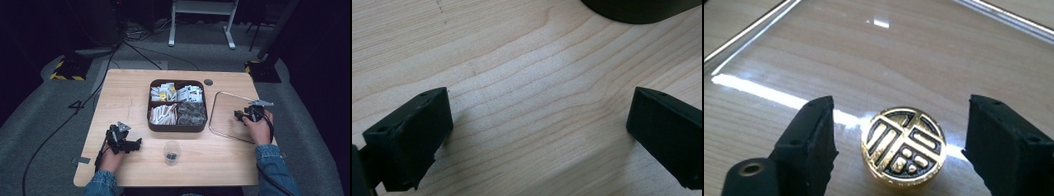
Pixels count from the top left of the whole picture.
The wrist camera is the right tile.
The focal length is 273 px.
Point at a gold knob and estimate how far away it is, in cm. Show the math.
Position in the image: (903, 146)
Edge pixels: (862, 146), (945, 146)
Size in pixels = 945 - 862 = 83 px
Physical size ≈ 3.4 cm
Distance from the camera = focal length · physical size / size in pixels = 273 · 3.4 / 83 = 11.2 cm
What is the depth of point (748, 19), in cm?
18.5
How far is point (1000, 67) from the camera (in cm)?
16.3
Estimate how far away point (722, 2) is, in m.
0.19
